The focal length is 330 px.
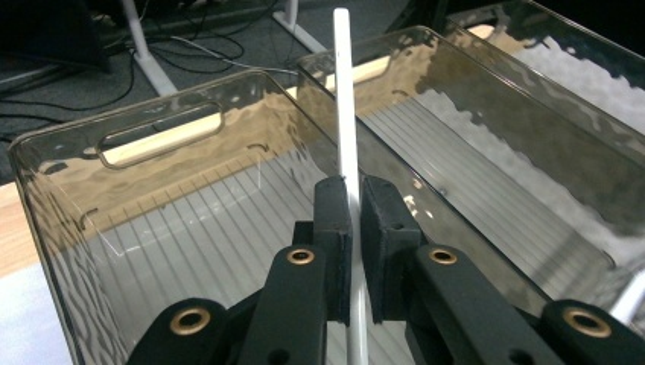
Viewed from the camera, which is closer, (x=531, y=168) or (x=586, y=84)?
(x=531, y=168)

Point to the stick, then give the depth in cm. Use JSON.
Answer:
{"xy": [344, 107], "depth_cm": 13.2}

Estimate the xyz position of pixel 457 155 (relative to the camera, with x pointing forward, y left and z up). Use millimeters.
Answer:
(318, -130, 26)

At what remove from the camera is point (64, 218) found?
19.9 centimetres

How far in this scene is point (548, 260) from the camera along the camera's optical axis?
259mm

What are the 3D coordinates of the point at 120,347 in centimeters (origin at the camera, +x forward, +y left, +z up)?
(18.2, 11.2, -9.2)

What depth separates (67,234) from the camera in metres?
0.18

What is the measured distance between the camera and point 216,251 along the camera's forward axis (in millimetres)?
226

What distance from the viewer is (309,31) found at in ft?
5.58

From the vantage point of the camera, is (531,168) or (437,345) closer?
(437,345)

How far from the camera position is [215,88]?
227 millimetres

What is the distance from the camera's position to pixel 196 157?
257 millimetres

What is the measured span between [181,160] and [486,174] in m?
0.27

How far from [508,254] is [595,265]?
0.07m

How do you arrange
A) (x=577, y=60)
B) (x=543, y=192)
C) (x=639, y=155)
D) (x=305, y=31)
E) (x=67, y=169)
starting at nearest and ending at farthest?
(x=67, y=169) → (x=639, y=155) → (x=543, y=192) → (x=577, y=60) → (x=305, y=31)

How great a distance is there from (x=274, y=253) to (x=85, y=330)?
116mm

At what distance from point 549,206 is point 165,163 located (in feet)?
1.06

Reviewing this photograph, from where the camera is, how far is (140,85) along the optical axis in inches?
51.21
